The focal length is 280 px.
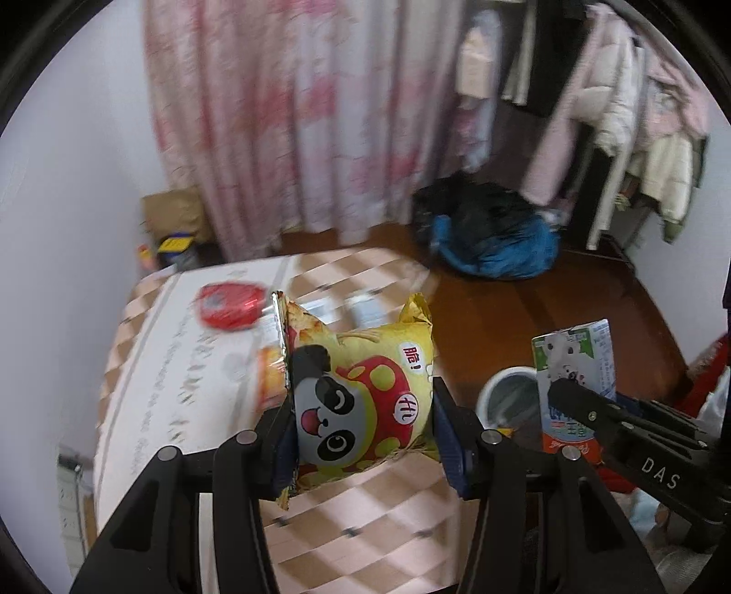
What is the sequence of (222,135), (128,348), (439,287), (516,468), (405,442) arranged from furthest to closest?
(439,287), (222,135), (128,348), (405,442), (516,468)

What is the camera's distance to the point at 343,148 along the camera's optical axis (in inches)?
36.11

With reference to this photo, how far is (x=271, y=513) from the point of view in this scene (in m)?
0.26

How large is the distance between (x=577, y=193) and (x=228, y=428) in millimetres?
1375

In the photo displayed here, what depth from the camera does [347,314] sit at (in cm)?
44.5

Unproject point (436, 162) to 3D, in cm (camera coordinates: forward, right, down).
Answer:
(106.7, 30.1, -64.0)

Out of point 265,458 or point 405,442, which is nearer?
point 265,458

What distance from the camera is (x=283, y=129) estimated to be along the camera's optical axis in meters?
0.79

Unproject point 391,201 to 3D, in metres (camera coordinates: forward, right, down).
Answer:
(1.289, 0.118, -0.531)

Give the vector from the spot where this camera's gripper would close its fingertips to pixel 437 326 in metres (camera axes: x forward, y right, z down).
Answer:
(0.861, 0.253, 0.022)

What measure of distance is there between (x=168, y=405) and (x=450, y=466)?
421 mm

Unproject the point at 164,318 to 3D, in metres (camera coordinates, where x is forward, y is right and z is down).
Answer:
(0.423, -0.377, 0.014)

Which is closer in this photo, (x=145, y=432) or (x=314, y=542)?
(x=314, y=542)

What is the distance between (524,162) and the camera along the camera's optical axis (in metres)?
1.13

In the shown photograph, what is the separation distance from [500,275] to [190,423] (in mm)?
1160

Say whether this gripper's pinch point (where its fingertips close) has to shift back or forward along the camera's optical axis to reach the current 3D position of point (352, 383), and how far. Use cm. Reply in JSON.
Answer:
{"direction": "back", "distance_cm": 3.8}

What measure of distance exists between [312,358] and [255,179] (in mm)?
1010

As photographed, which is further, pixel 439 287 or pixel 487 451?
pixel 439 287

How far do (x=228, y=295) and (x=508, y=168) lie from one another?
55.25 inches

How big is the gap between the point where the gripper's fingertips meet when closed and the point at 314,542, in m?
0.27

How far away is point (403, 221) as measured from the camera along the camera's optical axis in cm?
136.2

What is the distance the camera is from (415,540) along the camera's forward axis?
24.9cm

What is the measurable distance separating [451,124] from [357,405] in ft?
3.69

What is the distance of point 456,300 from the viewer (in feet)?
3.51

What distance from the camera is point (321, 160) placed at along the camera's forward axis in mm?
990

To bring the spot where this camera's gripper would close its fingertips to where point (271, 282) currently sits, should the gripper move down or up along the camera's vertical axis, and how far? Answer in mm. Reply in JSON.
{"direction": "up", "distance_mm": 85}

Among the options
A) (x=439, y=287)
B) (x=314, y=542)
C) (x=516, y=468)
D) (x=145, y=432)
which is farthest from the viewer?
(x=439, y=287)
